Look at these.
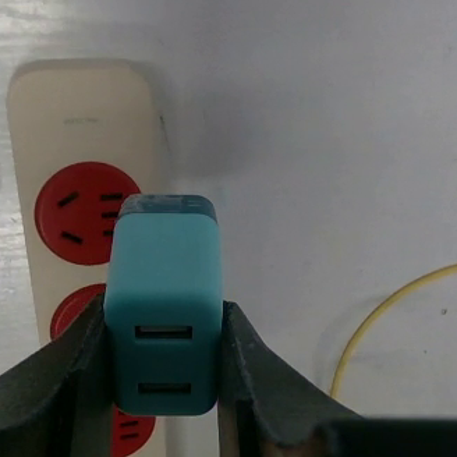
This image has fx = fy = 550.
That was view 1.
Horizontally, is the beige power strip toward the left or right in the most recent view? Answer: left
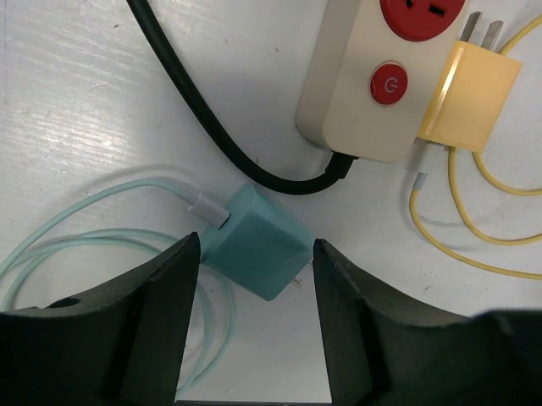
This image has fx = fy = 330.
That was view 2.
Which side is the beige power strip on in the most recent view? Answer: right
